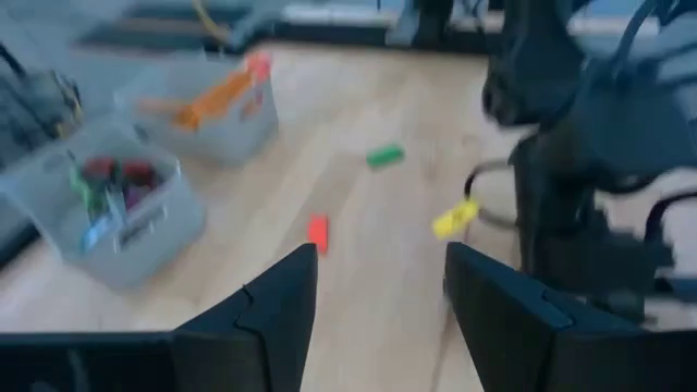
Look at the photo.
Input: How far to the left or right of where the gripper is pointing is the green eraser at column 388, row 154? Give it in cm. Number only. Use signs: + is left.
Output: -3.7
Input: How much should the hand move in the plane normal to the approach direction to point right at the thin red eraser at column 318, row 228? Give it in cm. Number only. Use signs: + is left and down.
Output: [4.7, 10.8]
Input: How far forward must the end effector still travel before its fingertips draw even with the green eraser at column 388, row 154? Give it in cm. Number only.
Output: 35.9
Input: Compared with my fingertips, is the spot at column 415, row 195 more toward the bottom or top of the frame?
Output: top
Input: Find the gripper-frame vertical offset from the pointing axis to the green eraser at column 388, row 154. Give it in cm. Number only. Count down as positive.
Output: 4.7
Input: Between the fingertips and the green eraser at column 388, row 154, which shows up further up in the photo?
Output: the green eraser at column 388, row 154
